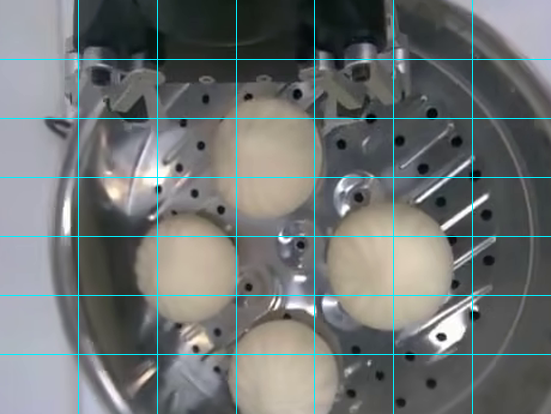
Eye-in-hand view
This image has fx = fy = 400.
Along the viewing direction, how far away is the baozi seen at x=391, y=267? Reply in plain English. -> That's 22.0 cm.
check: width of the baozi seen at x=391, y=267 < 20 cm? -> Yes
